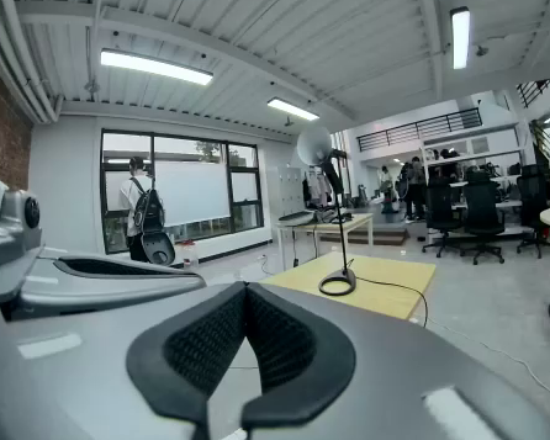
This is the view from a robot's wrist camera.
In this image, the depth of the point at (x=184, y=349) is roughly 2.6 inches.
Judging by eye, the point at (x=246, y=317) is 4.1 inches from the camera.
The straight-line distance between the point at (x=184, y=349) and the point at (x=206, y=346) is 0.5 inches.
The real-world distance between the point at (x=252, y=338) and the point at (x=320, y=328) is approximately 2.1 inches.
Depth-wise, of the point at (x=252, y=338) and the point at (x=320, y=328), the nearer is the point at (x=320, y=328).
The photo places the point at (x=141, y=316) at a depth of 2.4 inches.
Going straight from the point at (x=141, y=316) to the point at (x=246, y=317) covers 2.3 inches.
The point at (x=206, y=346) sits 3.1 inches from the camera.
